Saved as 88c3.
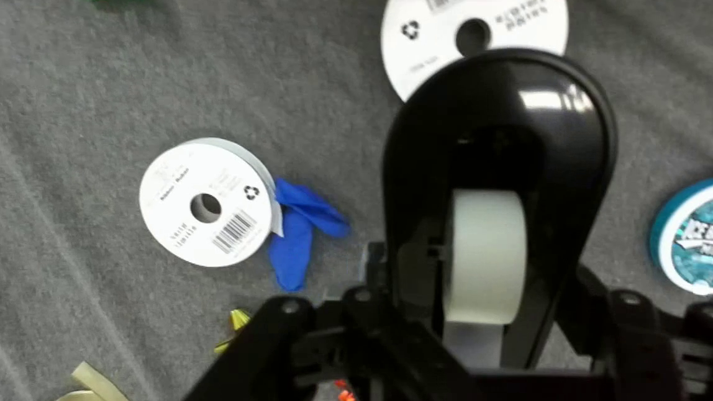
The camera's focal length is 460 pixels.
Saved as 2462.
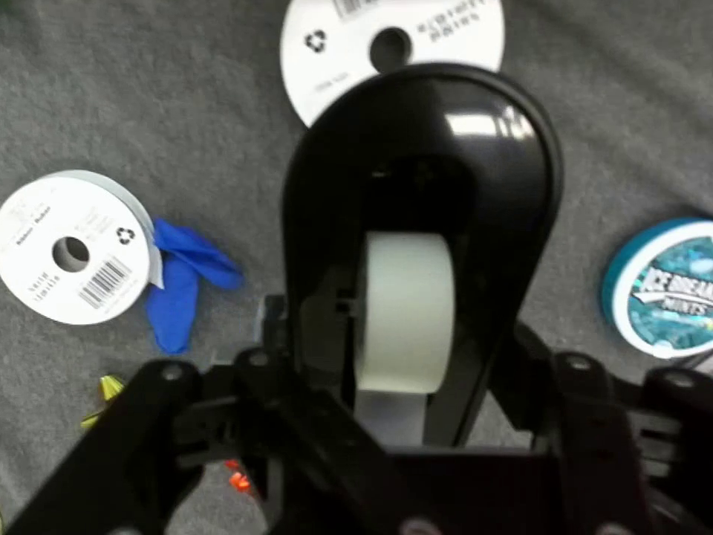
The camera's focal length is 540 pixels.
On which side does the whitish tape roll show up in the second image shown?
Left.
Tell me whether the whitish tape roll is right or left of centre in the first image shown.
Left.
